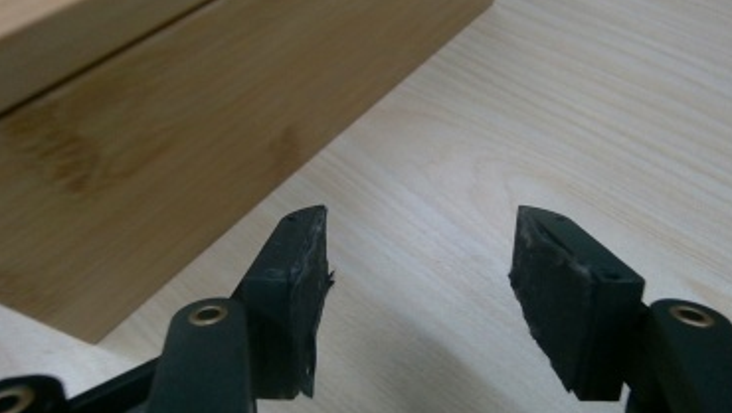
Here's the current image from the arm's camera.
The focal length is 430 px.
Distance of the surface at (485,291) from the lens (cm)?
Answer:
About 13.8 cm.
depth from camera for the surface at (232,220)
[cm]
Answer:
About 15.0 cm.
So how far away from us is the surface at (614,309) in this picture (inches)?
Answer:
About 2.6 in.
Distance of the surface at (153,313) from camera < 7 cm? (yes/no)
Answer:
No.
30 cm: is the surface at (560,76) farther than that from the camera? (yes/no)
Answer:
No.
